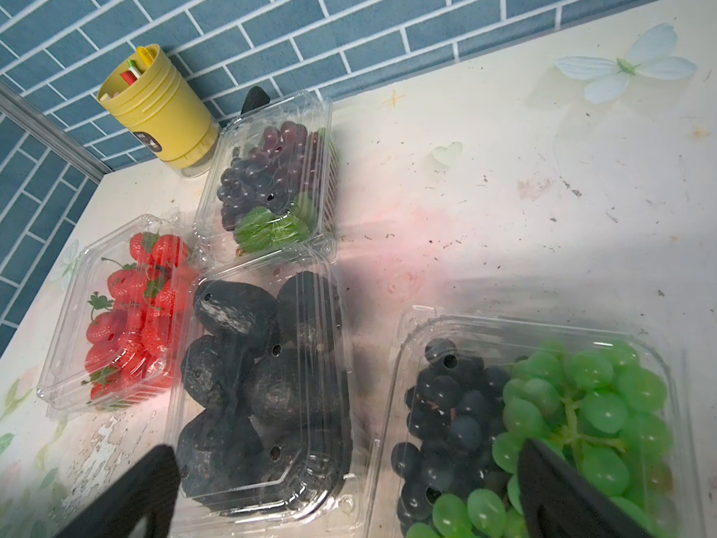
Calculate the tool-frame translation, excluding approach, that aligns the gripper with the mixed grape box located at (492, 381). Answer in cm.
It's 9.2 cm to the right and 6.8 cm down.
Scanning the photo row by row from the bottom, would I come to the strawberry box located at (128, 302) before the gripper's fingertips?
No.
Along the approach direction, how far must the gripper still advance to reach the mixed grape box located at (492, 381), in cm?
Approx. 9.4 cm.
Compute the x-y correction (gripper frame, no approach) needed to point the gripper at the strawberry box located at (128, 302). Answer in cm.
Aligning the claw with the strawberry box located at (128, 302) in the tool frame takes 24.4 cm to the left and 13.5 cm down.
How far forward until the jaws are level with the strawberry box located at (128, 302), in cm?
27.1 cm.
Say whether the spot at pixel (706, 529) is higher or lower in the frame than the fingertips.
In the frame, the spot at pixel (706, 529) appears lower than the fingertips.
